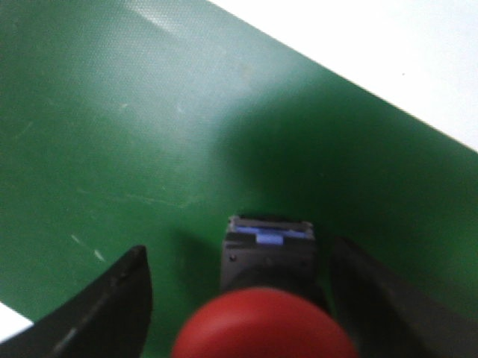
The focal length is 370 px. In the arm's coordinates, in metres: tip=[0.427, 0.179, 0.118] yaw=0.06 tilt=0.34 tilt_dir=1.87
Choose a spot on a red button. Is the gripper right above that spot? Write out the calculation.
Red button: pixel (269, 328)
Spot straight below the gripper: (246, 271)
Offset right in the image ≈ 0.007 m
Offset up in the image ≈ 0.002 m
Image right, in the arm's axes = (cos(yaw), sin(yaw)) = (cos(0.06), sin(0.06)) = (0.998, 0.060)
Image up, in the arm's axes = (-sin(yaw), cos(yaw)) = (-0.060, 0.998)
Move = offset right × image right + offset up × image up = 0.007 × (0.998, 0.060) + 0.002 × (-0.060, 0.998) = (0.007, 0.002) m
Target = tip + move = (0.427, 0.179) + (0.007, 0.002) = (0.434, 0.181) m
Length of the move = √(0.007² + 0.002²) = 0.007 m
Lined up (within 0.02 m)? 0.007 < 0.02, so yes
